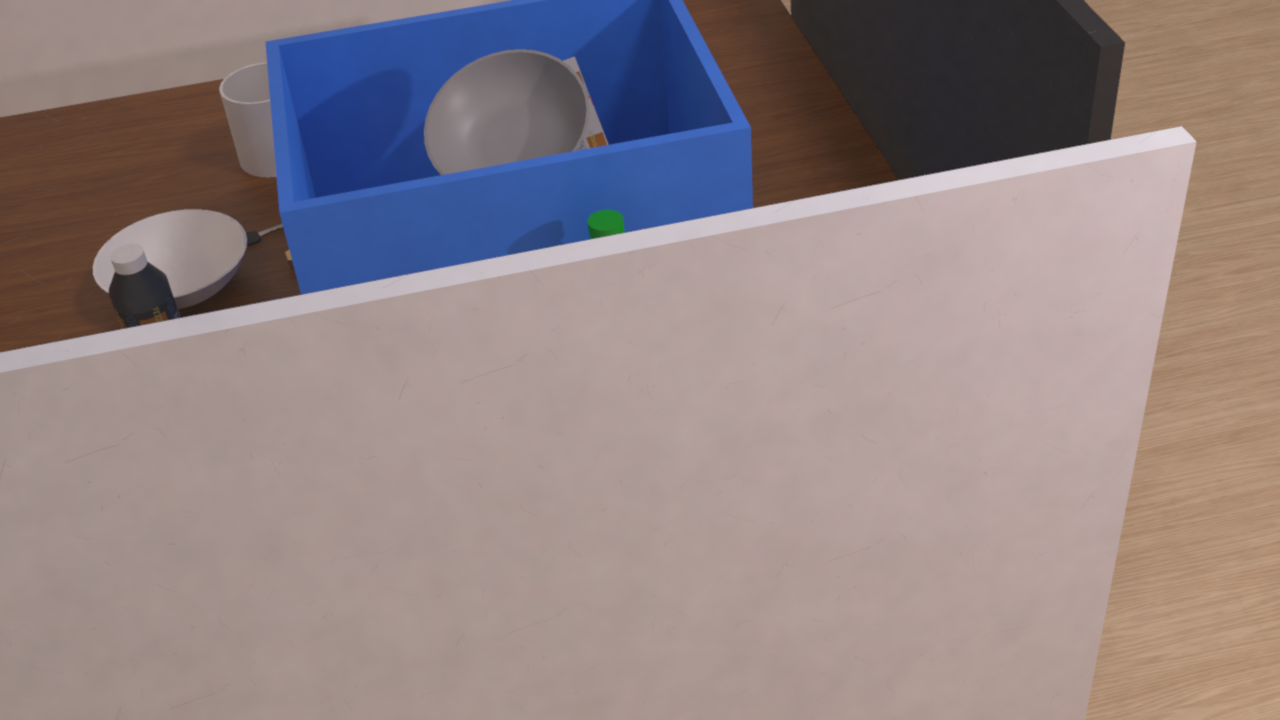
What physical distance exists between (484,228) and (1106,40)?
1.725 ft

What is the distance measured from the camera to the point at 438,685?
1210mm

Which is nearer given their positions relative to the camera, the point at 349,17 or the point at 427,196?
the point at 427,196

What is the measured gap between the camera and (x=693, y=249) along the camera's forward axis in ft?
3.281

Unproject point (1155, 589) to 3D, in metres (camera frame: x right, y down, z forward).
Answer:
(0.681, 0.303, 2.056)

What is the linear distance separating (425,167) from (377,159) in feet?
0.166

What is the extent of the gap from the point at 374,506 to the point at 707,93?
1.770ft

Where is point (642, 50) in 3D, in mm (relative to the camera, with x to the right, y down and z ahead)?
(3, -315, 1583)

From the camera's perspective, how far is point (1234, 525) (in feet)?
6.995

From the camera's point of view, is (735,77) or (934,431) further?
(735,77)

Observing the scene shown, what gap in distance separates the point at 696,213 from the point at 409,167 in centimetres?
38.1

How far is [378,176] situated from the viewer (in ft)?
5.270

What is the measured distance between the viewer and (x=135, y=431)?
98.9 centimetres

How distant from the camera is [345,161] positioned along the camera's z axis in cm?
158.7

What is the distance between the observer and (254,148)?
169.8 cm

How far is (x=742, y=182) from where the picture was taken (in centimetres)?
135.8

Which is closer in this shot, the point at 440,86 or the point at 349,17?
the point at 440,86
